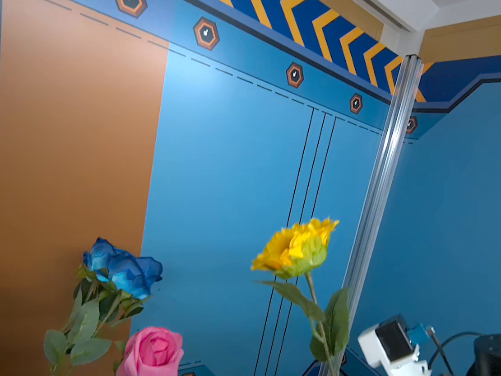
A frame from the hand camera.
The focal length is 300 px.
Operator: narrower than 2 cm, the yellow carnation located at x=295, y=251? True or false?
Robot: false
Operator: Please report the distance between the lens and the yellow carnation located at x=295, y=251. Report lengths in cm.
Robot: Roughly 29.2 cm.
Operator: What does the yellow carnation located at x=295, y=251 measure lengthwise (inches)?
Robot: It's about 3.5 in long.
